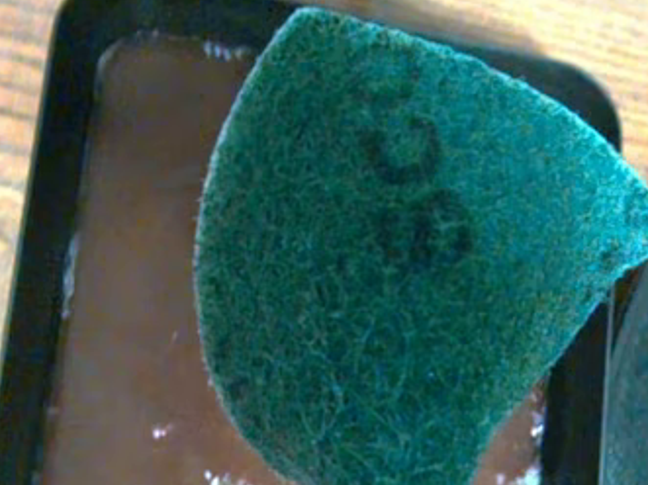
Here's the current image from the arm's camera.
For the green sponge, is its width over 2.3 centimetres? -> yep
